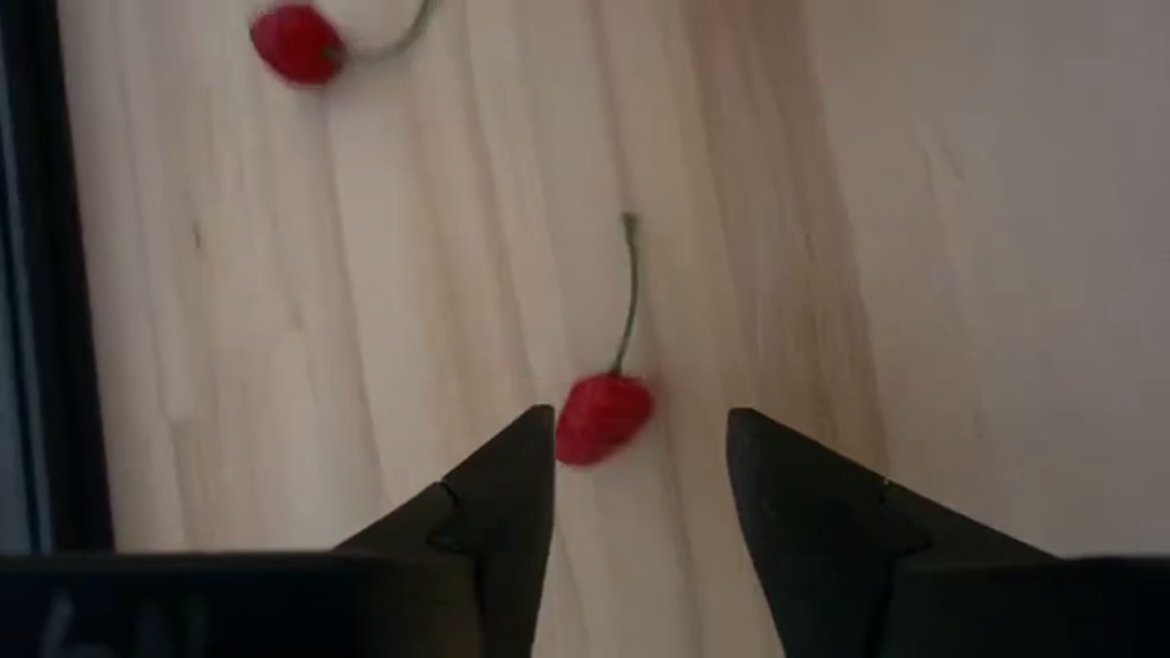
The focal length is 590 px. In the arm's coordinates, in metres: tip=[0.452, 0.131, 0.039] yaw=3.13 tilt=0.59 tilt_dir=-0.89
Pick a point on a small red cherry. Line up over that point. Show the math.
Small red cherry: pixel (600, 419)
Going straight down, the gripper lands at: (698, 424)
Offset right in the image ≈ -0.021 m
Offset up in the image ≈ 0.002 m
Image right, in the arm's axes = (cos(yaw), sin(yaw)) = (cos(3.13), sin(3.13)) = (-1.000, 0.012)
Image up, in the arm's axes = (-sin(yaw), cos(yaw)) = (-0.012, -1.000)
Move = offset right × image right + offset up × image up = -0.021 × (-1.000, 0.012) + 0.002 × (-0.012, -1.000) = (0.021, -0.002) m
New position = tip + move = (0.452, 0.131) + (0.021, -0.002) = (0.473, 0.129) m
Distance to move = √(0.021² + (-0.002)²) = 0.021 m
Lined up to begin with (within 0.02 m)? 0.021 ≥ 0.02, so no
